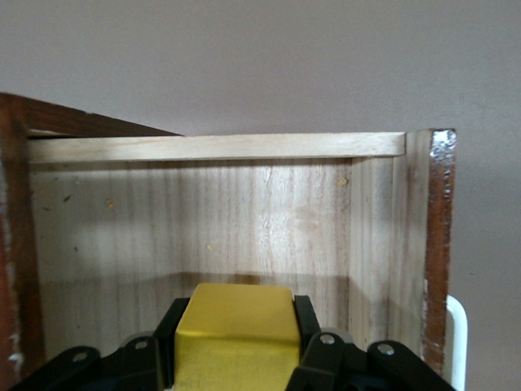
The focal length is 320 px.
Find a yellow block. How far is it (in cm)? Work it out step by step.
Location: (237, 332)
Edge pixels: (174, 337), (301, 337)
Span in the image = 301 - 174 = 127 px
Physical span ~ 4.8 cm
Depth = focal length * physical span / span in the image = 320 * 4.8 / 127 = 12.1 cm
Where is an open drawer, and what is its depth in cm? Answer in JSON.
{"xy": [203, 220], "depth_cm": 18.5}
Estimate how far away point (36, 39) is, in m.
0.300
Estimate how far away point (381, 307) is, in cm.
15.1
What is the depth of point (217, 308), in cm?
13.6
